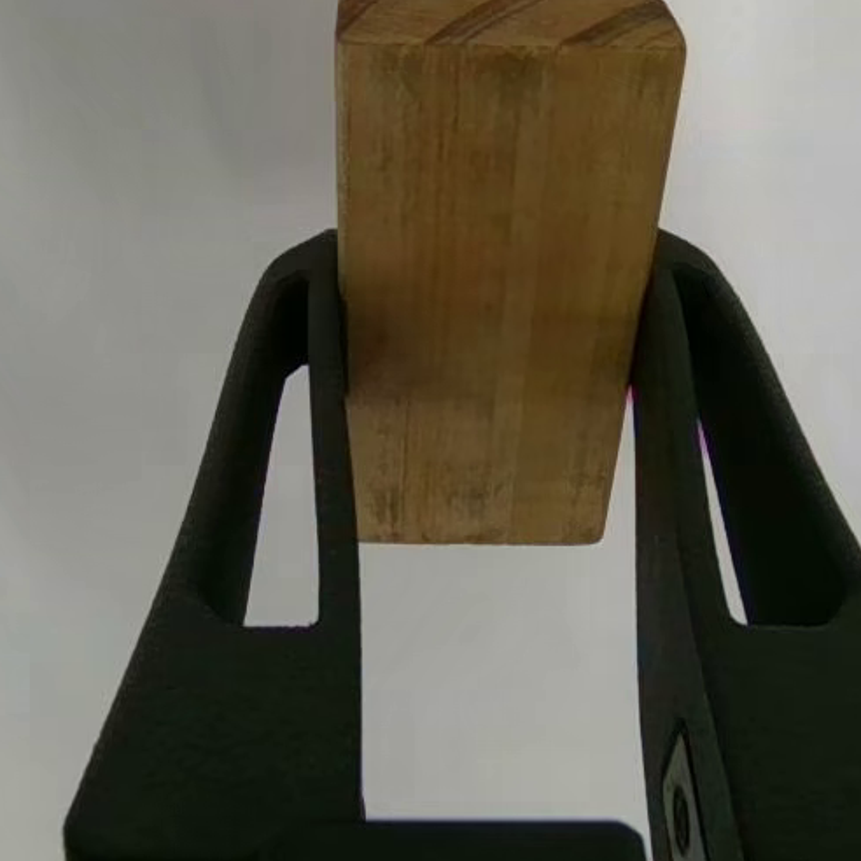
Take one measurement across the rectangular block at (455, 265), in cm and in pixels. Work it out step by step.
Actual size ≈ 3.2 cm
Opposite edges: (340, 265), (648, 265)
Apparent size = 648 - 340 = 308 px
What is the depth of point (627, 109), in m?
0.107
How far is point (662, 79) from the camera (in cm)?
10.6
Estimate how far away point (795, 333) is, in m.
0.235
